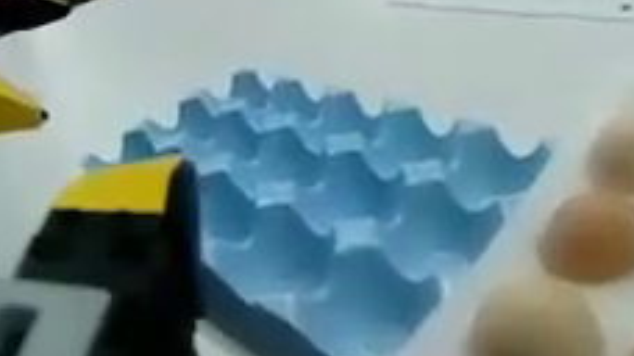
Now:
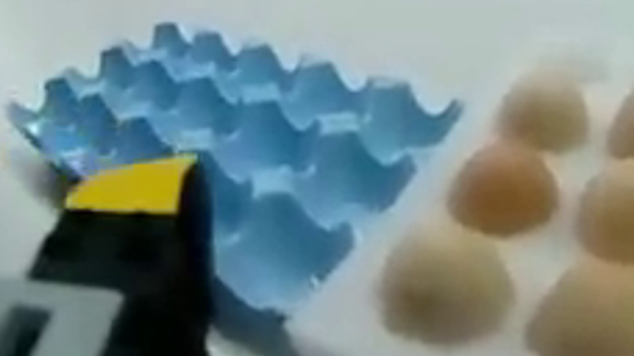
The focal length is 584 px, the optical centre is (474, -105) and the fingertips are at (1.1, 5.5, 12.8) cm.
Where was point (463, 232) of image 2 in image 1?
[553, 282]
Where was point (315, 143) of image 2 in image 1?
[401, 193]
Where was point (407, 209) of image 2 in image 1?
[496, 260]
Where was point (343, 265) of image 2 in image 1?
[430, 319]
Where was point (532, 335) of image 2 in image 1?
out of view
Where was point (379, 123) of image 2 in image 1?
[465, 169]
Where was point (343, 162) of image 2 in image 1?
[430, 212]
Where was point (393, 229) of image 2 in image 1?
[482, 281]
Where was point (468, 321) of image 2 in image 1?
out of view
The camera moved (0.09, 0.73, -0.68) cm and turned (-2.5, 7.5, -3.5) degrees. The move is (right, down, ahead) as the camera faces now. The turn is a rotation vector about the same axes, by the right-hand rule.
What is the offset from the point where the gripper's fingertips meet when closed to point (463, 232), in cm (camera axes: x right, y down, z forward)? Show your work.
Same point in image 1: (553, 282)
Lens distortion: too large to triangulate
Depth ≈ 18.1 cm
Right of the camera ≈ -0.4 cm
Down from the camera ≈ 11.9 cm
From the fingertips = (right, down, depth) − fingertips = (-0.4, 11.9, 18.1) − (1.1, 5.5, 12.8) = (-1.5, 6.4, 5.3) cm
Would the fingertips close on that exact spot? no
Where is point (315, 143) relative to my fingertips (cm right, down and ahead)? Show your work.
Same point in image 1: (401, 193)
Lens distortion: too large to triangulate
Depth ≈ 24.0 cm
Right of the camera ≈ -7.2 cm
Down from the camera ≈ 11.2 cm
From the fingertips = (right, down, depth) − fingertips = (-7.2, 11.2, 24.0) − (1.1, 5.5, 12.8) = (-8.3, 5.7, 11.2) cm
Would the fingertips close on that exact spot? no
